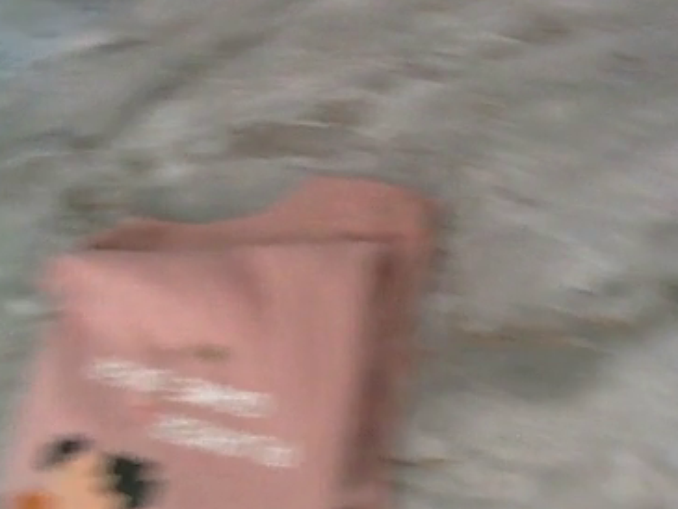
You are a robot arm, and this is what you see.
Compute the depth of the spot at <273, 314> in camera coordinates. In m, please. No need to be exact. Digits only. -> 0.37
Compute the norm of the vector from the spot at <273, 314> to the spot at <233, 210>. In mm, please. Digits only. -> 105
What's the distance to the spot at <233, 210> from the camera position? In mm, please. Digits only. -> 455
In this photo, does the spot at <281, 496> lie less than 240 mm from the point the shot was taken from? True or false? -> False
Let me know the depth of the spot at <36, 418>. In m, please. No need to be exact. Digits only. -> 0.41
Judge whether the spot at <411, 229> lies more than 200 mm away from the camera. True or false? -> True
